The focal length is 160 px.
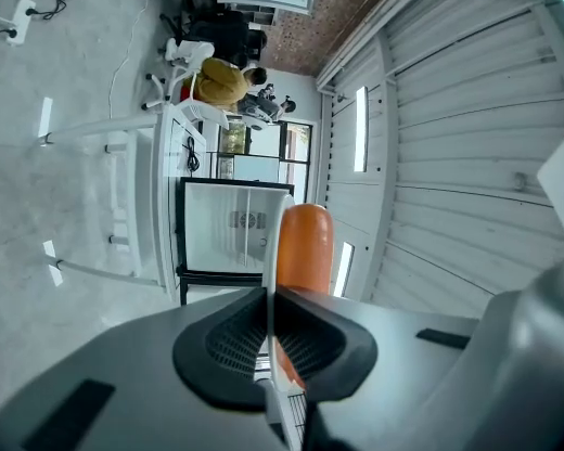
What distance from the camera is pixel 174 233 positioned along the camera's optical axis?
594mm

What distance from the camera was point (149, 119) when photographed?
419 mm

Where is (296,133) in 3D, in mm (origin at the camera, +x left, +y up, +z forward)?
(-368, 2103, 3425)

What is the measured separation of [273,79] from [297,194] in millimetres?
2721

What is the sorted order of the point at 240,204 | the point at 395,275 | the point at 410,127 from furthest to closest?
1. the point at 395,275
2. the point at 410,127
3. the point at 240,204

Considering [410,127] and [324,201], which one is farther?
[324,201]

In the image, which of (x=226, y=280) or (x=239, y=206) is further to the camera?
(x=239, y=206)

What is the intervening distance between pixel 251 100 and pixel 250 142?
1.345m

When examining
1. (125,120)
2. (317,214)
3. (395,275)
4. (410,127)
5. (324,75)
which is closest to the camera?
(317,214)

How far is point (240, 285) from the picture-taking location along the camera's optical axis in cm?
65.6

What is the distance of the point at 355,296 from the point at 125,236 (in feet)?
9.035

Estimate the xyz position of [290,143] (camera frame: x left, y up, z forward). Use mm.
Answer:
(-210, 1872, 3472)

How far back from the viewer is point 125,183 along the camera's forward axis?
1.691 ft

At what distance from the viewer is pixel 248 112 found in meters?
2.050

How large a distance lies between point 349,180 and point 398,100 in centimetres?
151.8

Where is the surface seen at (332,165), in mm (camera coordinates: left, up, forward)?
(-1113, 1289, 3353)

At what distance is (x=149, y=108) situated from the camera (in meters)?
1.073

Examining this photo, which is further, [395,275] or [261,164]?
[261,164]

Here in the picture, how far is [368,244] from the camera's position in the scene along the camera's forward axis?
7.854 feet

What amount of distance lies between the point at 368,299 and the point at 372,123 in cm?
268.4

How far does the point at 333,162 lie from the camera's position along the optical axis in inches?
130.04

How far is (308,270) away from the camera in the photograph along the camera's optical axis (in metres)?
0.121
